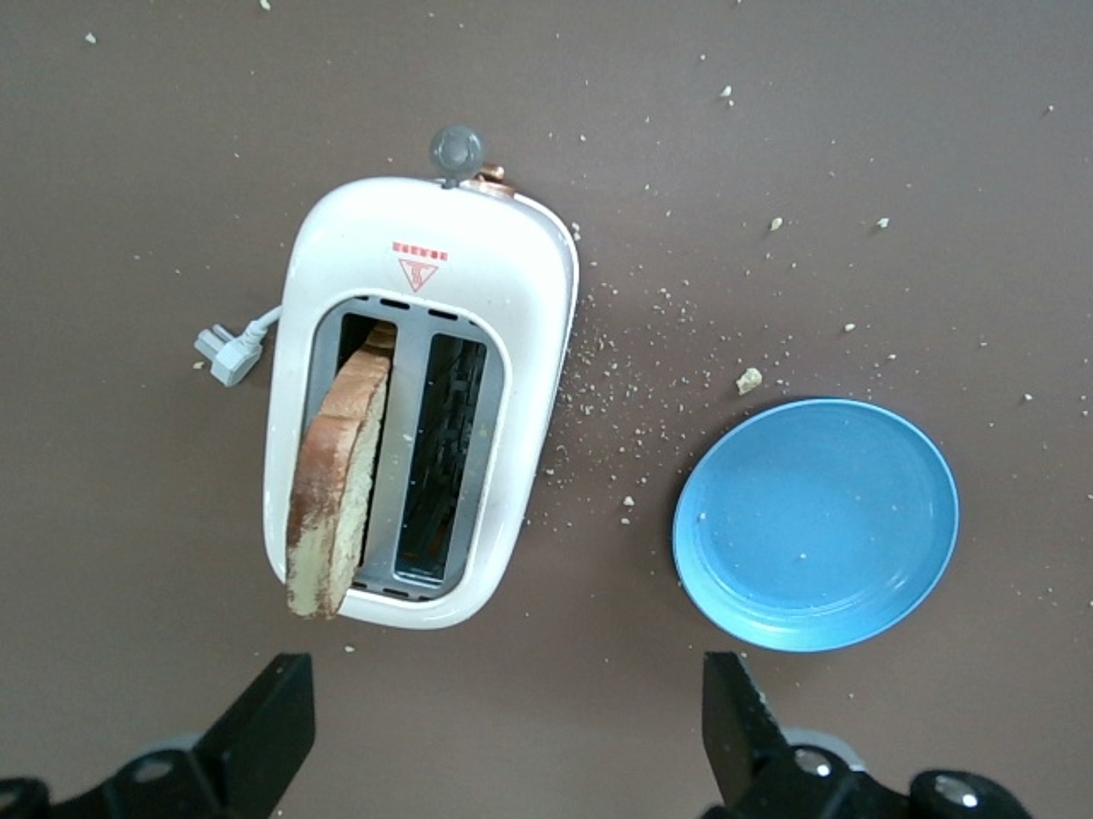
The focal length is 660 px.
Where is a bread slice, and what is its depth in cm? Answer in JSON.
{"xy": [335, 464], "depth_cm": 24.4}
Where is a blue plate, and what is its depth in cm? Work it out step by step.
Location: (817, 516)
Edge pixels: (673, 525), (957, 525)
Apparent size = 957 − 673 = 284 px
Actual size ≈ 19.5 cm
Distance from the camera = focal length × actual size ÷ apparent size = 660 × 19.5 ÷ 284 = 45.3 cm
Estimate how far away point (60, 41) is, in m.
0.409
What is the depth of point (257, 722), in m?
0.122
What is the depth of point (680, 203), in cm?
42.3
